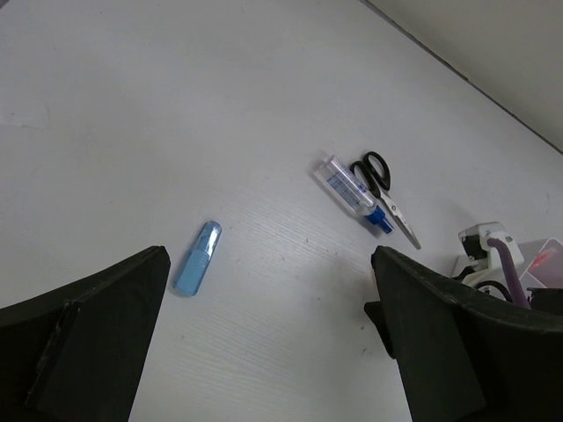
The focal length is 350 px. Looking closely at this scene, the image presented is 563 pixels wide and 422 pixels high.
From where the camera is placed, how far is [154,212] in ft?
1.222

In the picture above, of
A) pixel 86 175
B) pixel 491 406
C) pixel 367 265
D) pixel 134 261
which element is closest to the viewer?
pixel 491 406

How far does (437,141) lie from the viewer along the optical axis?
1.838ft

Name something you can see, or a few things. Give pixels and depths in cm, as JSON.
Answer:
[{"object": "blue-capped tube", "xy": [352, 193], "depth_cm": 44.7}, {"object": "light blue marker", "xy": [197, 258], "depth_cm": 36.6}, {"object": "black-handled scissors", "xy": [385, 189], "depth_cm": 49.1}]

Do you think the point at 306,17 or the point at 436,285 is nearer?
the point at 436,285

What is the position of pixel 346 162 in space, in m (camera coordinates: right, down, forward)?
(0.087, -0.075, 0.482)

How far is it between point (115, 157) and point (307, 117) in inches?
9.84

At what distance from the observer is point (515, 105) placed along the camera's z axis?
2.149 feet

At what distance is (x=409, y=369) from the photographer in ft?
0.365

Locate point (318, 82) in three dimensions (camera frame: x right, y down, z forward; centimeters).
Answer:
(5.1, -19.4, 49.8)

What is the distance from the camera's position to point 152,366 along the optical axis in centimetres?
33.9

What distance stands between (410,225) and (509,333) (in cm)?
46.1

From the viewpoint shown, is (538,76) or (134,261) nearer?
(134,261)

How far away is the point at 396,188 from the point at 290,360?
282 mm

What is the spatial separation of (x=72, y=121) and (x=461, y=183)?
0.553 m

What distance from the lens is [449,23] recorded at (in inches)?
22.61

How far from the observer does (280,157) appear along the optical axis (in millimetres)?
445

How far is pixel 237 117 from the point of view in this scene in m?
0.436
